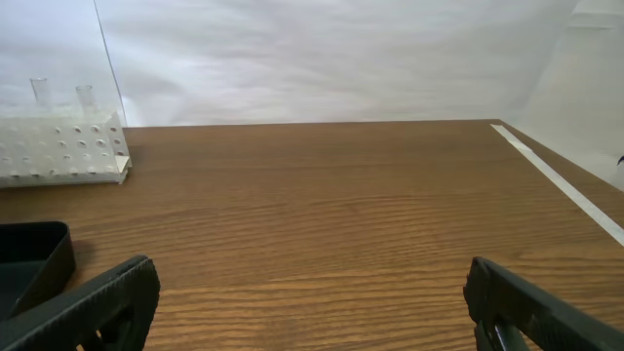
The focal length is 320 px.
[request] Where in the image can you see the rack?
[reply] (59, 151)
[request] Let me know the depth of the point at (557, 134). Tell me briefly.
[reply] The point at (557, 134) sits about 67.5 cm away.
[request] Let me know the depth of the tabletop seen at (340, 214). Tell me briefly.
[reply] I'd estimate 39.9 cm.
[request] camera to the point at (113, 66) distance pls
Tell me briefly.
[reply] The camera is 52.4 cm from the point at (113, 66).
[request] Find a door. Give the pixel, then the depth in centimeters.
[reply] I can't spot any door.
